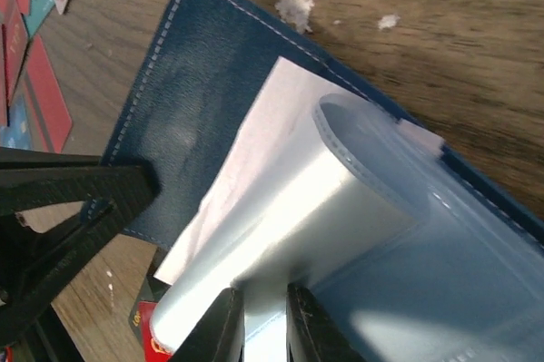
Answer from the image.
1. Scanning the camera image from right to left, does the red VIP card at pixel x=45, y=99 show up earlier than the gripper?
no
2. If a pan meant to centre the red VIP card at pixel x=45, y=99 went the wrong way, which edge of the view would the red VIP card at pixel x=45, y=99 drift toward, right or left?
left
